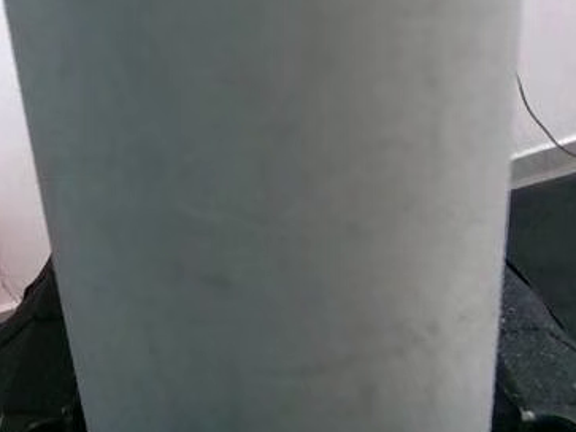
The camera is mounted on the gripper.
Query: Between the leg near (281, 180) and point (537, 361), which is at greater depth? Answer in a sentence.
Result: Of the leg near (281, 180) and point (537, 361), the more remote from the camera is point (537, 361).
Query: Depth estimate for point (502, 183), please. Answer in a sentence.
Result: Relative to the camera, point (502, 183) sits at a depth of 56 millimetres.
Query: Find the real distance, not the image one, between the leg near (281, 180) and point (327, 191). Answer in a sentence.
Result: distance from the leg near (281, 180) to point (327, 191) is roughly 4 millimetres
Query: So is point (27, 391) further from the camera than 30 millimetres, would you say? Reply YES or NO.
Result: YES
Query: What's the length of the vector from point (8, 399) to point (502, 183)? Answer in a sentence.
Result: The Euclidean distance from point (8, 399) to point (502, 183) measures 50 millimetres.
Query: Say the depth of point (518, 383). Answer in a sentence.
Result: The depth of point (518, 383) is 66 millimetres.
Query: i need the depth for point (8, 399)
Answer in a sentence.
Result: The range from the camera to point (8, 399) is 61 millimetres.
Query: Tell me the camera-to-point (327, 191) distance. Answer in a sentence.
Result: The camera sees point (327, 191) at a depth of 49 millimetres.
